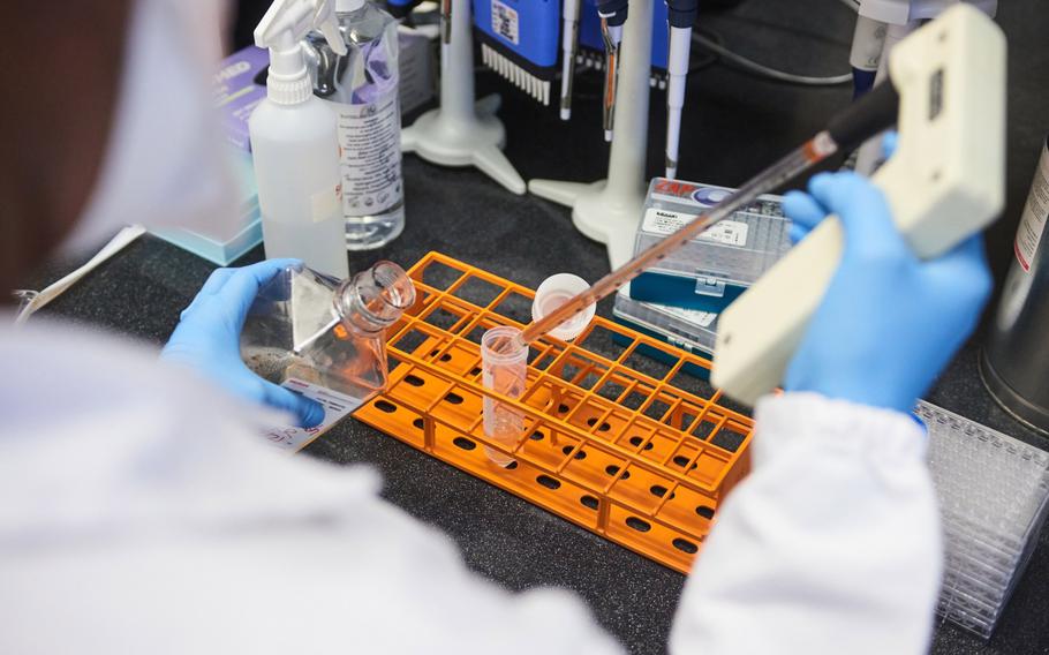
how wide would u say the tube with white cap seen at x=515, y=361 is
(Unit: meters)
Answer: ~0.04 meters
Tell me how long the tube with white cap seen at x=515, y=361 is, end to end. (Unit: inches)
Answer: ~5 inches
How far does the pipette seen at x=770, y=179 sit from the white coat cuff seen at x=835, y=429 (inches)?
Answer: ~8 inches
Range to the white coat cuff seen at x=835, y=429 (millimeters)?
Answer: ~760 millimeters
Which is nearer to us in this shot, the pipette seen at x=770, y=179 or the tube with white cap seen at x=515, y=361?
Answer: The pipette
